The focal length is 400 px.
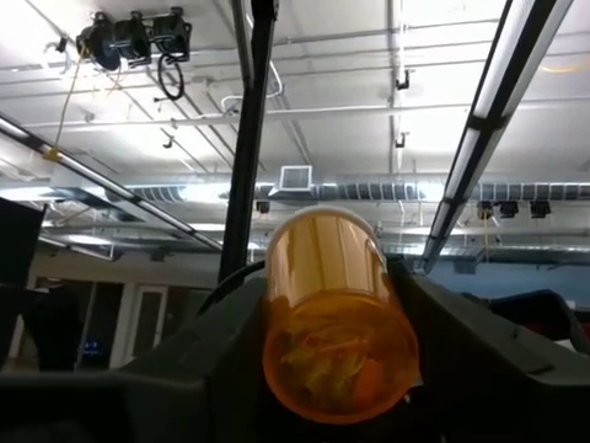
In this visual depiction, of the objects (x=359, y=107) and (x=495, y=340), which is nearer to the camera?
(x=495, y=340)

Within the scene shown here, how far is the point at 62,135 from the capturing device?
3790 mm

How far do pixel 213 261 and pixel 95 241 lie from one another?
1.57 metres

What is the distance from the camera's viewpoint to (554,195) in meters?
3.71

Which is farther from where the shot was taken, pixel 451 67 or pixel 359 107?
pixel 359 107

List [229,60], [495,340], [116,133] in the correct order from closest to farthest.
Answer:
[495,340]
[229,60]
[116,133]

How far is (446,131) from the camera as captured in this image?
3.35 m

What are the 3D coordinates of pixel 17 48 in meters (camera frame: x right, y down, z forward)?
(-1.973, -1.229, 2.821)

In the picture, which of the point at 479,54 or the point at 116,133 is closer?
the point at 479,54

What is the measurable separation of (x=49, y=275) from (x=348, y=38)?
5.23 metres

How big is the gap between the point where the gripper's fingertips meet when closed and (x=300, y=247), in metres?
0.02

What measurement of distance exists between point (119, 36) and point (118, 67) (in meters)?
0.24

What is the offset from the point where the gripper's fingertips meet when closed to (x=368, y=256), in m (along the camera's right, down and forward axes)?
(0.009, -0.009, 0.000)

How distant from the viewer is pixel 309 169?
388.7 centimetres

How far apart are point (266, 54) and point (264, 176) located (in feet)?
10.53

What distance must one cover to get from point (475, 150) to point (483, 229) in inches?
84.08

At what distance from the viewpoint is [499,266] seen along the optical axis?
517.9 cm

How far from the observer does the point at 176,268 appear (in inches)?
221.74

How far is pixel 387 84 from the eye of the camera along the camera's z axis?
2.96m

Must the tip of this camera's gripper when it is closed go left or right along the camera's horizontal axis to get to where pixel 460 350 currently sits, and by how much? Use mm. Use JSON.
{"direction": "right", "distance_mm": 21}

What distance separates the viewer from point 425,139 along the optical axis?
348.6 centimetres

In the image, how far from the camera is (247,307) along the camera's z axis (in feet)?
0.27

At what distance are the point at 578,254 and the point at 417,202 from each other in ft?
7.69

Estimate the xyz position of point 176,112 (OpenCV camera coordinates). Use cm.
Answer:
(-100.7, -92.3, 338.2)

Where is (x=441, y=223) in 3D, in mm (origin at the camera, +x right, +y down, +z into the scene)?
(1515, 19, 4094)

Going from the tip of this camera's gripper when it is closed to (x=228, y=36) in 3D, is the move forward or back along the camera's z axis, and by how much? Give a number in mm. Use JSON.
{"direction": "forward", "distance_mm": 2618}

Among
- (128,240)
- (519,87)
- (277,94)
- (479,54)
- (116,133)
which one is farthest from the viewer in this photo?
(128,240)
